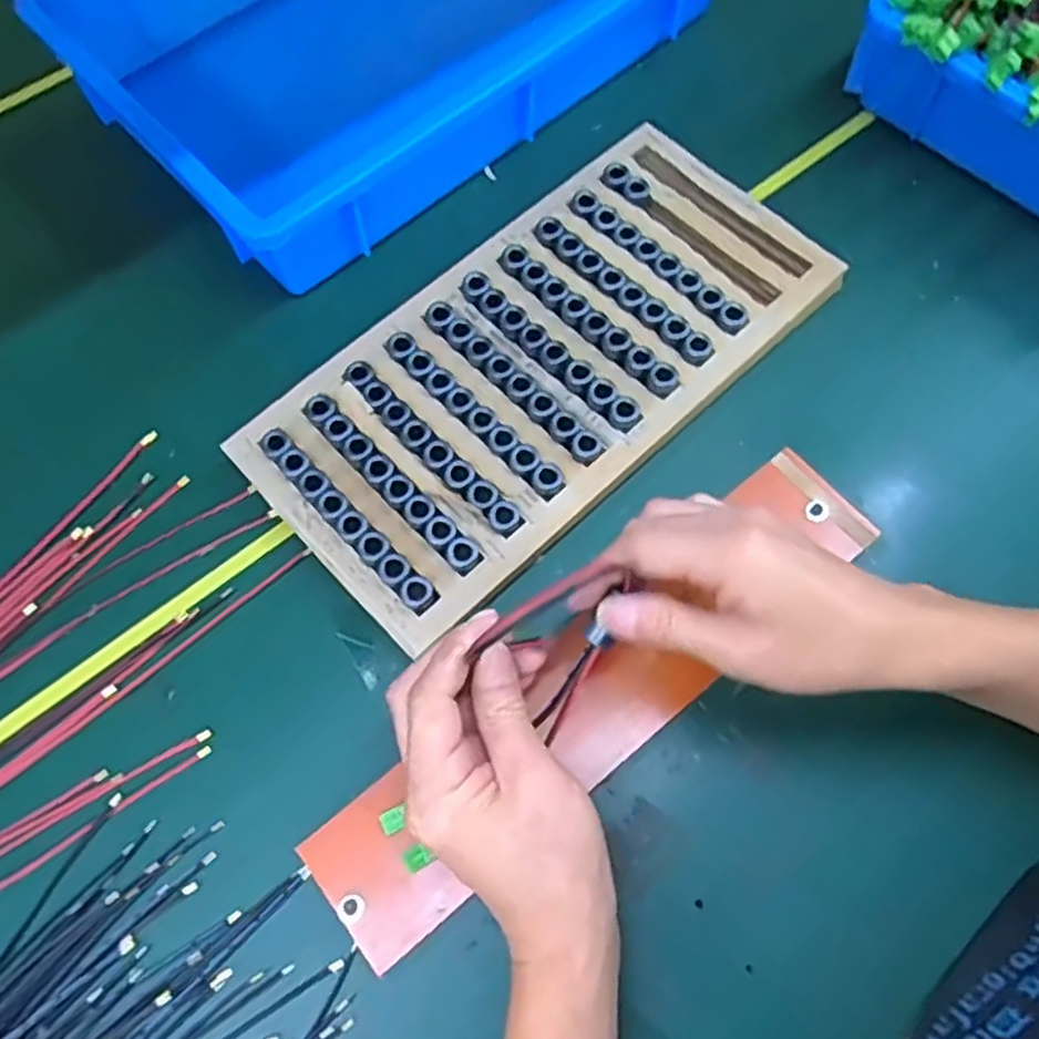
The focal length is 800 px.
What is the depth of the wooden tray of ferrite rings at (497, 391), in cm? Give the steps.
Endpoints: (312, 554), (734, 184)
Physical size ≈ 34.4 cm
Size in the image = √((734 − 312)² + (554 − 184)²) = 561 px
Depth = focal length × physical size / size in the image = 800 × 34.4 / 561 = 49.1 cm
